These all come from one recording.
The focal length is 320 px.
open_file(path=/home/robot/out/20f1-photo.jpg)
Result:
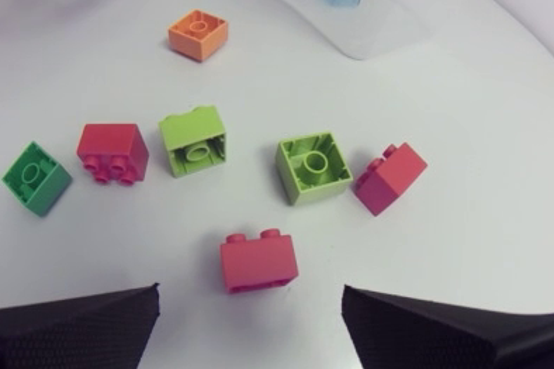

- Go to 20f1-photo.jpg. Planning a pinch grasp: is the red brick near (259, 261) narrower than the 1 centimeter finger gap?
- Nope
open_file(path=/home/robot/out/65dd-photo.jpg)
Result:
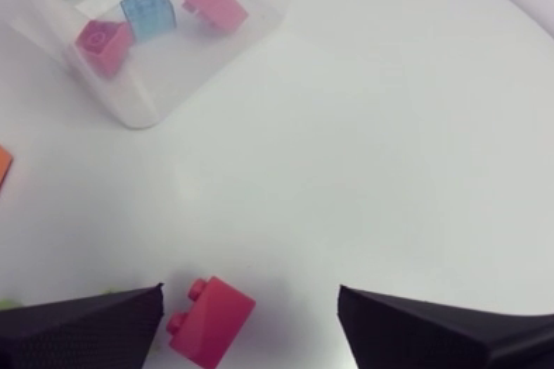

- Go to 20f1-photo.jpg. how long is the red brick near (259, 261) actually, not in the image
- Roughly 3.1 centimeters
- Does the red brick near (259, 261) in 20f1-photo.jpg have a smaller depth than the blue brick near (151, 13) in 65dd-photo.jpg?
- Yep
